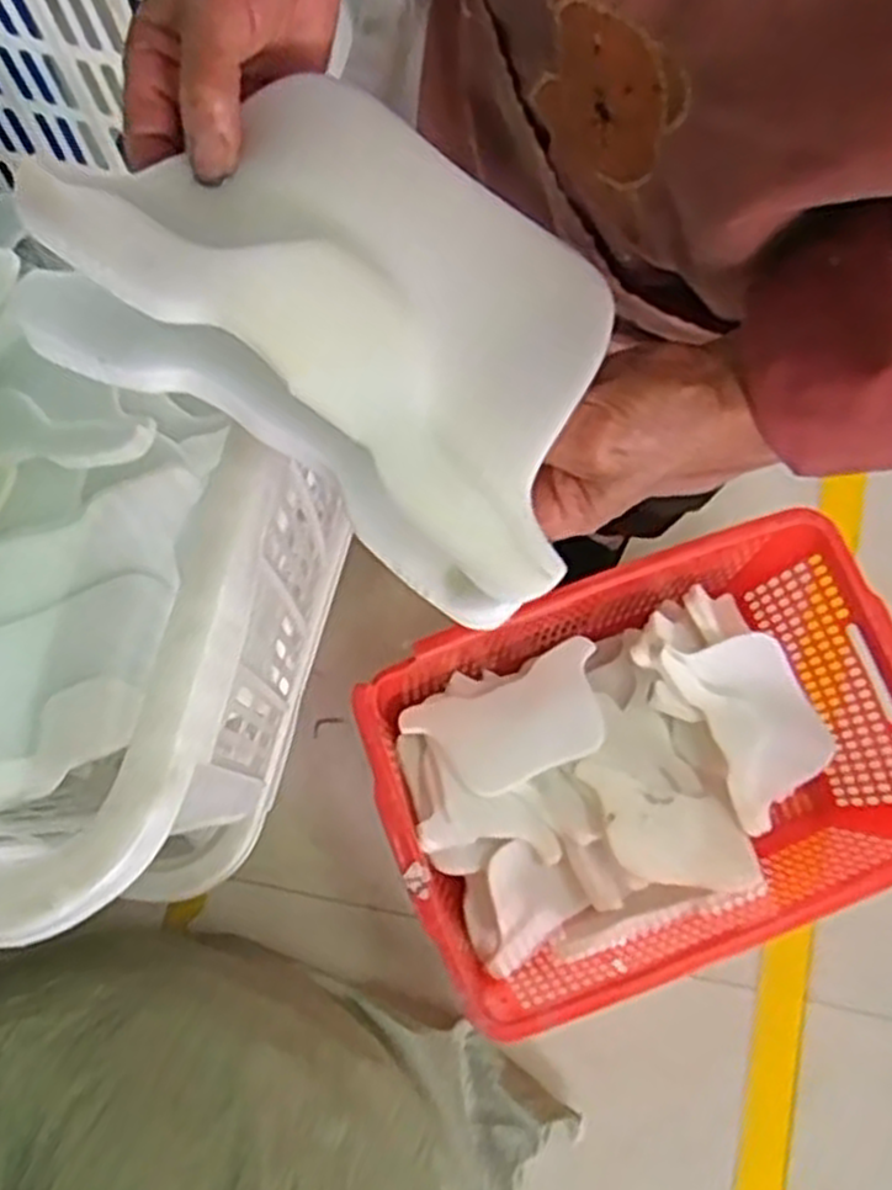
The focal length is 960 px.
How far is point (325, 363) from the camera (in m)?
0.353
